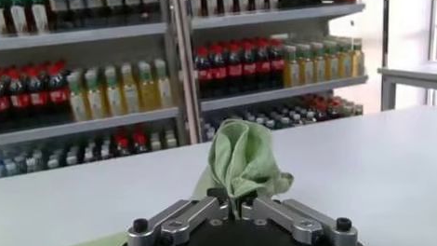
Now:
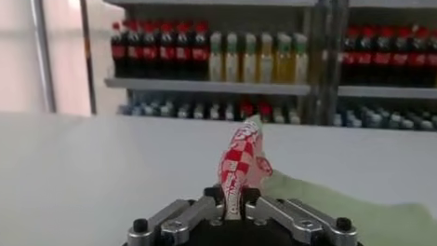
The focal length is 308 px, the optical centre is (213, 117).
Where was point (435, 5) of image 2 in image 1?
[266, 19]
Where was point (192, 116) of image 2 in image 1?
[64, 162]
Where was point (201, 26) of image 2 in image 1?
[56, 67]
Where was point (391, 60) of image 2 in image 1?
[243, 70]
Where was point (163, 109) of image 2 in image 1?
[29, 162]
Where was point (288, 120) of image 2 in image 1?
[165, 144]
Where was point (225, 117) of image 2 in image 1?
[101, 156]
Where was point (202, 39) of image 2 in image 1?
[57, 80]
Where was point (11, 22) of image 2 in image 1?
out of view
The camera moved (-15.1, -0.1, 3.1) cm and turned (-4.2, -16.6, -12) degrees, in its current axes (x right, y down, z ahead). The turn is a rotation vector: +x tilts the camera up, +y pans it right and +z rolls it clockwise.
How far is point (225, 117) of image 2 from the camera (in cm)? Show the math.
In image 1: (101, 156)
Lens distortion: small
With the camera's turn undone = (101, 156) rotated by (4.2, 16.6, 12) degrees = (192, 118)
Disparity in x = 192 - 225 = -33 px
Pixels from centre = 192 - 213 = -21 px
Depth = (focal length · move right - pixels from centre · move ahead) / disparity = (308 · (-15.1) - (-21) · 3.1) / (-33) = (-4650.8 - (-65.1)) / (-33) = -4585.7 / (-33) = 139.0 cm
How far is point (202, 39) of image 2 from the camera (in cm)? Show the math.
In image 1: (57, 80)
Lens distortion: small
With the camera's turn undone = (57, 80) rotated by (4.2, 16.6, 12) degrees = (167, 41)
Disparity in x = 167 - 202 = -35 px
Pixels from centre = 167 - 213 = -46 px
Depth = (focal length · move right - pixels from centre · move ahead) / disparity = (308 · (-15.1) - (-46) · 3.1) / (-35) = (-4650.8 - (-142.6)) / (-35) = -4508.2 / (-35) = 128.8 cm
